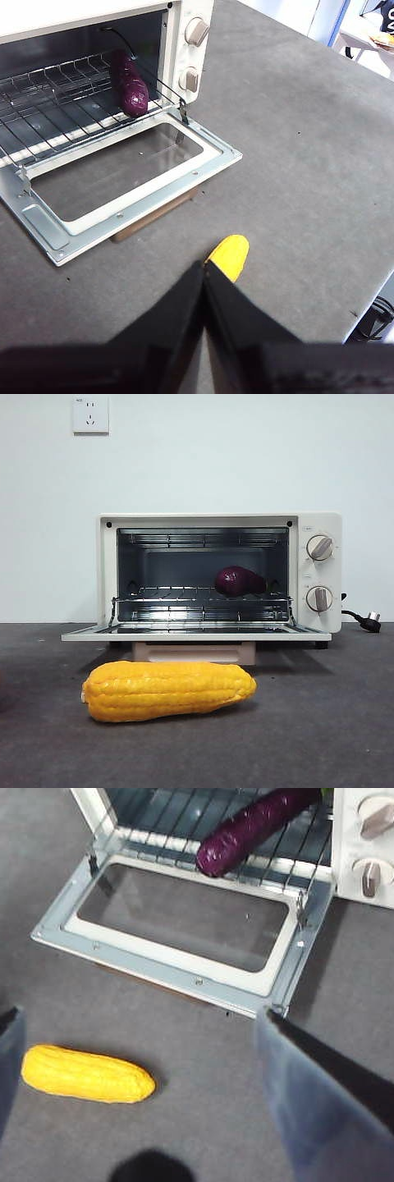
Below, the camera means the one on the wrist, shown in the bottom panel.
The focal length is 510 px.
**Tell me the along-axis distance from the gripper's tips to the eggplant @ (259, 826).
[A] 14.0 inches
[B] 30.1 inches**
A

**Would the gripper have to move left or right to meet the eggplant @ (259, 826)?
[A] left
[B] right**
B

